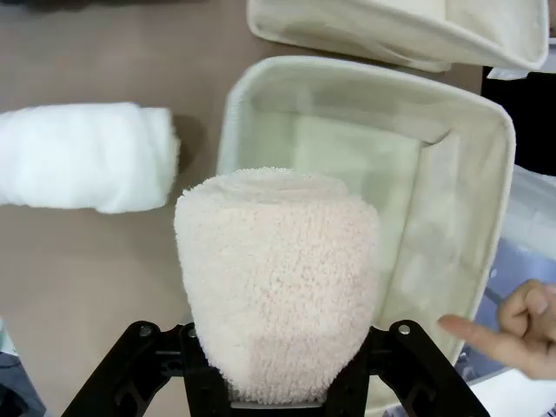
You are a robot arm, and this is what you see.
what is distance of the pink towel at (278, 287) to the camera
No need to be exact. About 3 inches
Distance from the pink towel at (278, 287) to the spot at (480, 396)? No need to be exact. About 30 inches
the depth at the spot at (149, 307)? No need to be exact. About 12 inches
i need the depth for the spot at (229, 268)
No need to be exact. About 3 inches
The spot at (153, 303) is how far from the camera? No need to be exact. About 12 inches
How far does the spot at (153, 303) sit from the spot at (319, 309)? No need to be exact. About 11 inches
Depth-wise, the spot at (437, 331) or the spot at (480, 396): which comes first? The spot at (437, 331)
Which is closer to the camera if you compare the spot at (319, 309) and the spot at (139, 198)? The spot at (319, 309)
